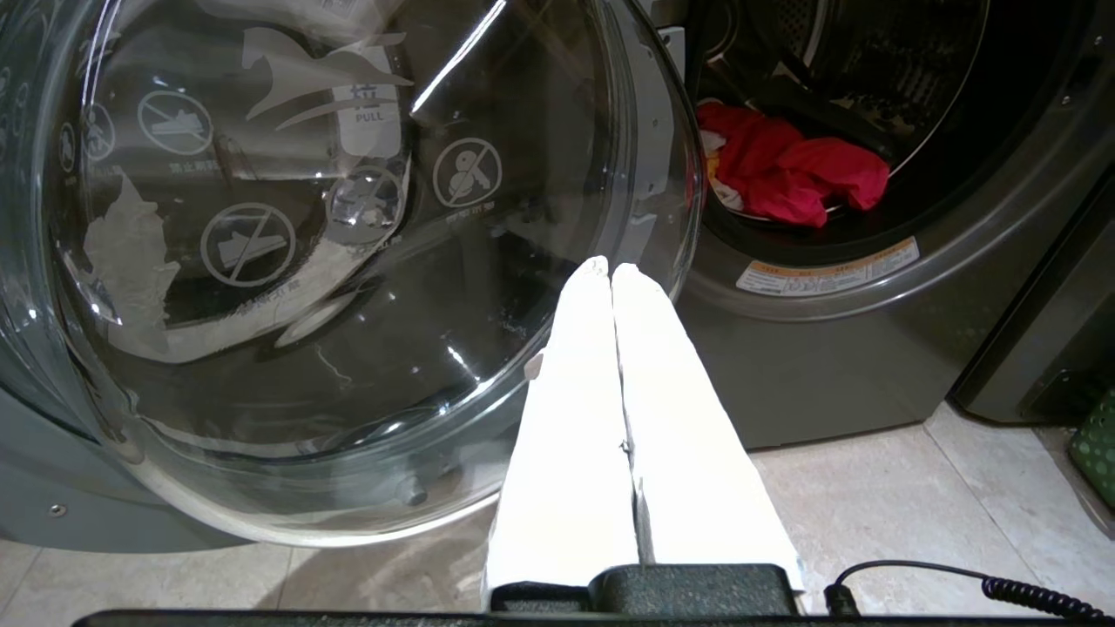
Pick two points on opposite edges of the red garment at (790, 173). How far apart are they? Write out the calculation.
Real size ≈ 21.4 cm
Endpoints: (720, 152), (877, 201)
Size in the image = sqrt((877 - 720)^2 + (201 - 152)^2) = 164 px
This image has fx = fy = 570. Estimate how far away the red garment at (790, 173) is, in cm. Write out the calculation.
Distance = focal length * real size / size in the image = 570 * 21.4 / 164 = 74.4 cm
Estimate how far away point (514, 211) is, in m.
0.433
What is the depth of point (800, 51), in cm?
105.1
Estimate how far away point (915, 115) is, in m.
0.779
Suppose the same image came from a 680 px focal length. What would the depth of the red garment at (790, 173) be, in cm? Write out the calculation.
Distance = focal length * real size / size in the image = 680 * 21.4 / 164 = 88.7 cm
